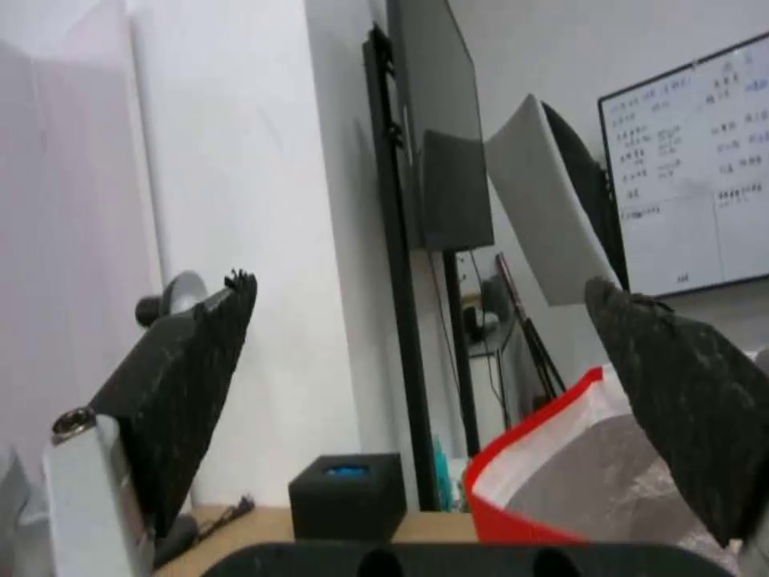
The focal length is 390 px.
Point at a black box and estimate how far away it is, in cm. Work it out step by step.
Position in the image: (348, 498)
Edges: (290, 499), (405, 496)
Size in the image = √((405 − 290)² + (499 − 496)²) = 115 px
Real size ≈ 22.7 cm
Depth = focal length × real size ÷ size in the image = 390 × 22.7 ÷ 115 = 77.0 cm
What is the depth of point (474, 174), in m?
1.287
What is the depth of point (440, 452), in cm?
108.2
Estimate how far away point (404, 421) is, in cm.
107.0
